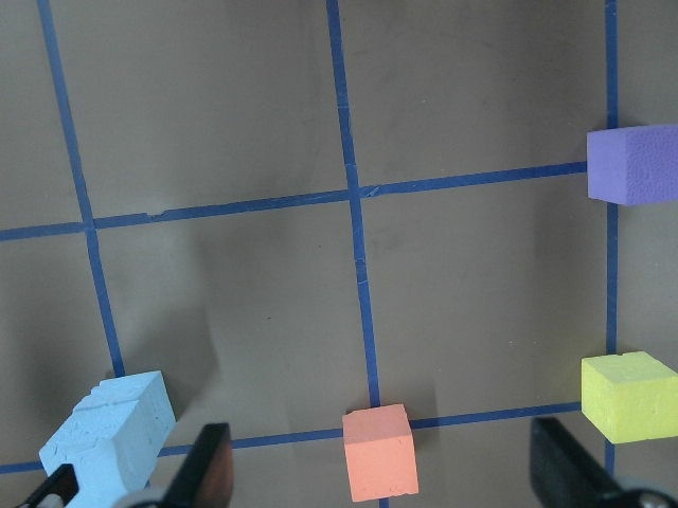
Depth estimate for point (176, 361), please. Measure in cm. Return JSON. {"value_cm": 47.8}
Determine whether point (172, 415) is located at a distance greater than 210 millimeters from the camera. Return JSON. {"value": true}
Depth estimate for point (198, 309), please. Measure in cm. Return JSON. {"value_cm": 46.7}
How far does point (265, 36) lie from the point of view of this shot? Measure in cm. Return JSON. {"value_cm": 41.8}
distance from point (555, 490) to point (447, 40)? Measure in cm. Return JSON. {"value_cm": 38.3}
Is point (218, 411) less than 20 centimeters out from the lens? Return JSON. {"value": false}
